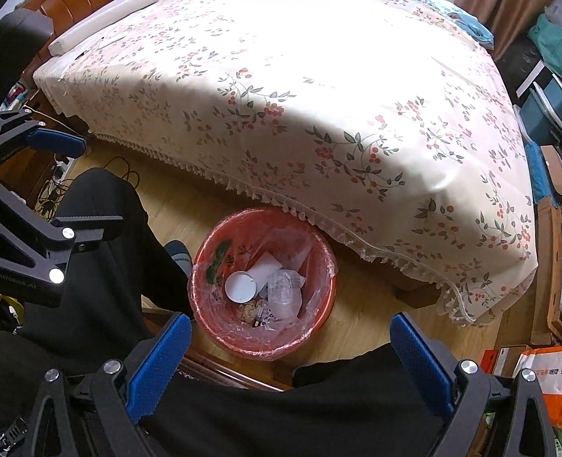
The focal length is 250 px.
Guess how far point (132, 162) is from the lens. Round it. I'd say 0.96 m.
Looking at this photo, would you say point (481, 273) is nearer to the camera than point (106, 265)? no
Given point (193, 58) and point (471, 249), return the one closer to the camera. Looks like point (471, 249).
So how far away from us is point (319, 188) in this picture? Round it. Around 0.39 m.
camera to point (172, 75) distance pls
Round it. The depth is 0.36 m.
